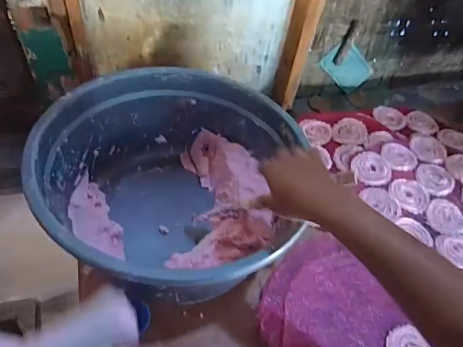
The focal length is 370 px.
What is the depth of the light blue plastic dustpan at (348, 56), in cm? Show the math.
Endpoints: (357, 20), (320, 67)
Actual span ≈ 16.4 cm
Apparent span = sqrt((357 - 320)^2 + (67 - 20)^2) = 60 px
Depth = focal length * actual span / apparent span = 370 * 16.4 / 60 = 101.1 cm
